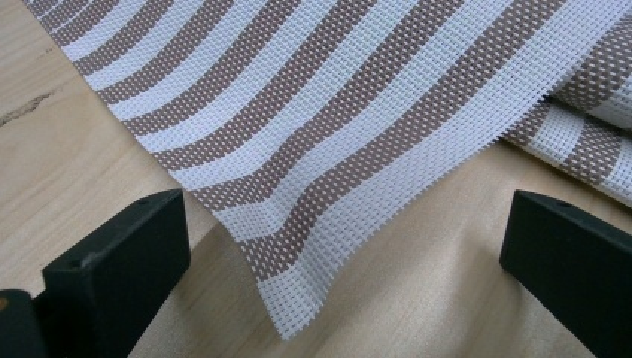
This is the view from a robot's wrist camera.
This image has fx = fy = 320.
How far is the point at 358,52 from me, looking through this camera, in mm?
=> 114
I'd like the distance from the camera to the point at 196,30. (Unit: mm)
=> 134
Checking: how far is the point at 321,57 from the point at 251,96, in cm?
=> 3.0
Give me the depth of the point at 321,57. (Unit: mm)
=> 118
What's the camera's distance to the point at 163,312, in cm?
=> 9.2
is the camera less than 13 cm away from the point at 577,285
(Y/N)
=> Y
